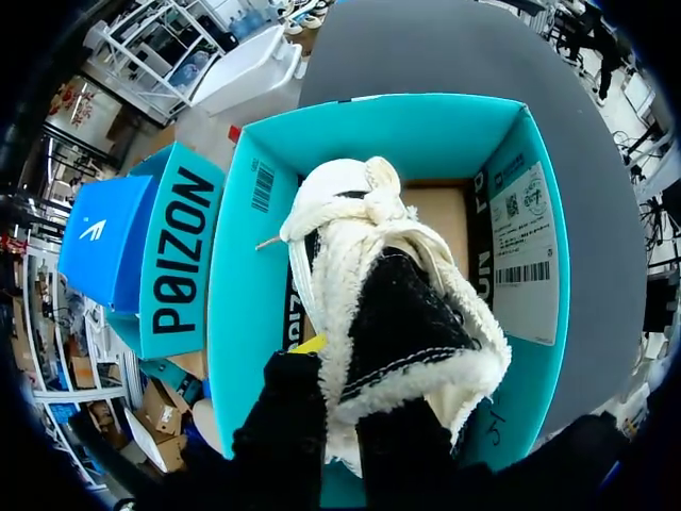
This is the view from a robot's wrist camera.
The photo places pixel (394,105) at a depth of 0.126 m.
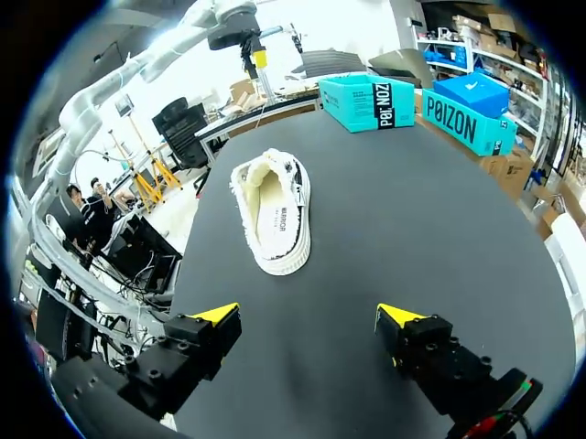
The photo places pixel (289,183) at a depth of 0.242 m.
